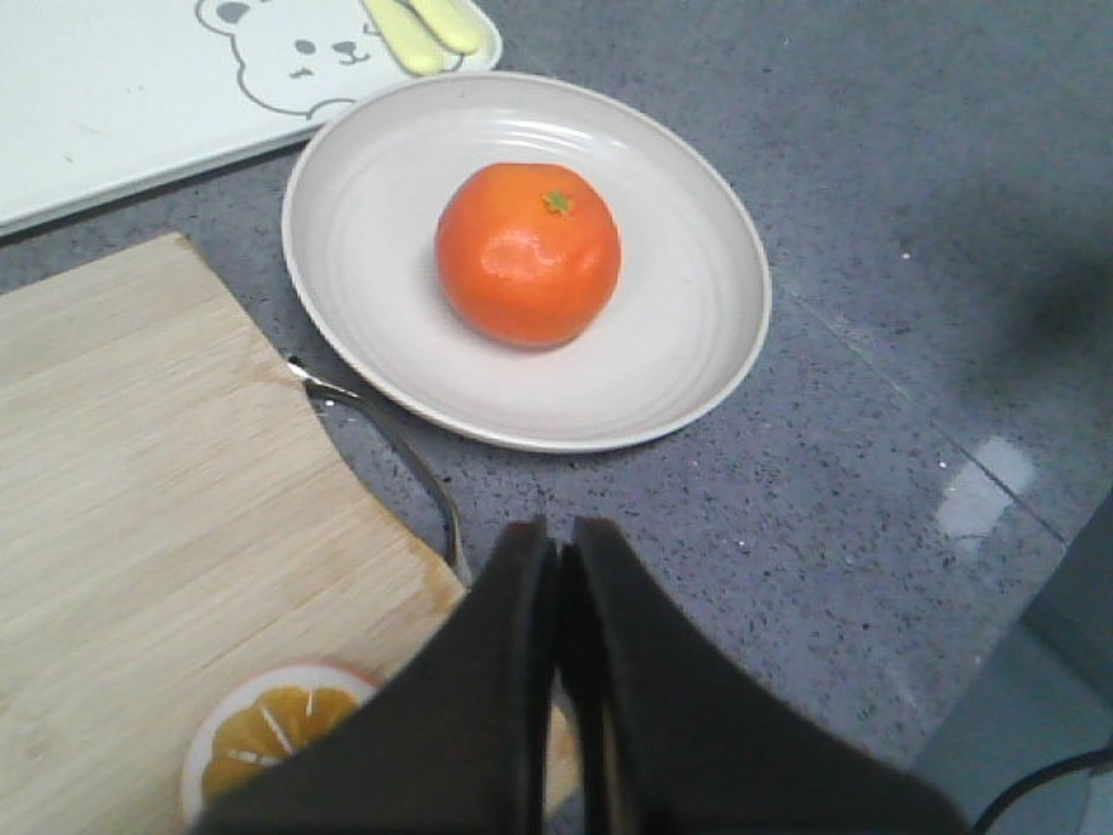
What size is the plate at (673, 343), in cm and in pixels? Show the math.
Real span: about 19.5 cm
Opposite edges: (288, 183), (762, 341)
Span in the image = sqrt((762 - 288)^2 + (341 - 183)^2) = 500 px
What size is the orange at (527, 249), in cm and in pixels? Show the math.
Real span: about 6.8 cm
Opposite edges: (527, 164), (527, 347)
Span in the image = 347 - 164 = 183 px
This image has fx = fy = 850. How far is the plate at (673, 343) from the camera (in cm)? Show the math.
Distance from the camera = focal length * real span / span in the image = 850 * 19.5 / 500 = 33.1 cm
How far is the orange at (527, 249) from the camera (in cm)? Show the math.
Distance from the camera = focal length * real span / span in the image = 850 * 6.8 / 183 = 31.6 cm
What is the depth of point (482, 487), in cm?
30.5
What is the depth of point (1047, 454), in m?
0.374
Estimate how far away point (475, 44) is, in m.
0.436
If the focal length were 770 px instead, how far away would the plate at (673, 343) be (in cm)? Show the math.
Distance from the camera = focal length * real span / span in the image = 770 * 19.5 / 500 = 30.0 cm
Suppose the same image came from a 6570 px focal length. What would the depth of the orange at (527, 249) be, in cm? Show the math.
Distance from the camera = focal length * real span / span in the image = 6570 * 6.8 / 183 = 244.1 cm
